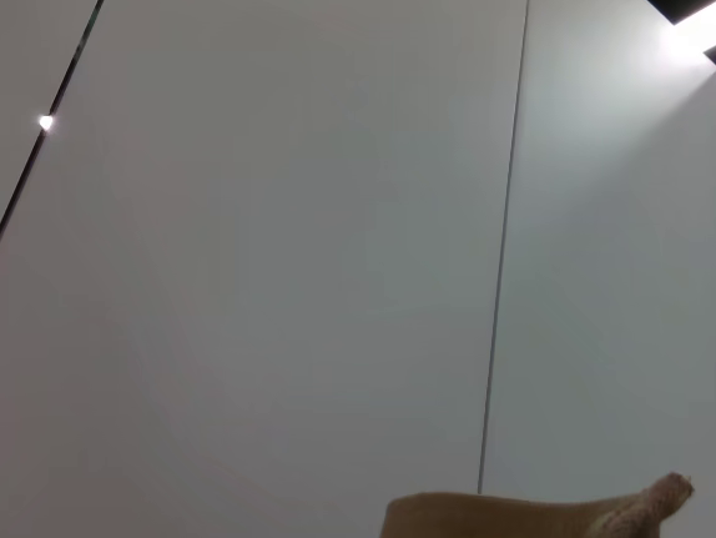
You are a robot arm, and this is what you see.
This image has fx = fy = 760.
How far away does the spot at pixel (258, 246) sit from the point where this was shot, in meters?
approx. 0.564 meters

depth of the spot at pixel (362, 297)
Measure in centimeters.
approx. 60.9 centimeters

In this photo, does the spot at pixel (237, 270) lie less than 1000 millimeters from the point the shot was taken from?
yes

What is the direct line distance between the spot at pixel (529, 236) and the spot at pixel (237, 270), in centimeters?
approx. 32.7 centimeters

